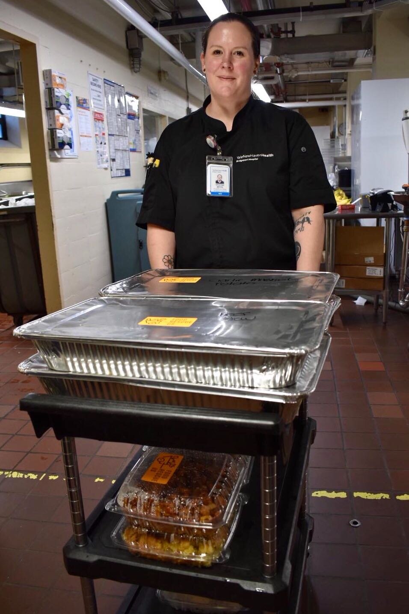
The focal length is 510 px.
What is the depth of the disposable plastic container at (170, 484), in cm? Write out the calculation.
Endpoints: (106, 507), (251, 459)
Physical size ≈ 29.7 cm
Size in pixels = √((251 − 106)² + (507 − 459)²) = 153 px
Depth = focal length × physical size / size in pixels = 510 × 29.7 / 153 = 99.0 cm
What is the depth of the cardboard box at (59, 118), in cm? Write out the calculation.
Endpoints: (46, 119), (70, 119)
Physical size ≈ 18.1 cm
Size in pixels = 70 − 46 = 24 px
Depth = focal length × physical size / size in pixels = 510 × 18.1 / 24 = 384.6 cm
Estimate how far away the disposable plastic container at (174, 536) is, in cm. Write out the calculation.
Endpoints: (112, 540), (239, 517)
Physical size ≈ 23.7 cm
Size in pixels = √((239 − 112)² + (540 − 517)²) = 129 px
Depth = focal length × physical size / size in pixels = 510 × 23.7 / 129 = 93.7 cm
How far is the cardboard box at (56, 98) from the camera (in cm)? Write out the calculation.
Endpoints: (44, 98), (70, 98)
Physical size ≈ 19.7 cm
Size in pixels = 70 − 44 = 26 px
Depth = focal length × physical size / size in pixels = 510 × 19.7 / 26 = 386.4 cm
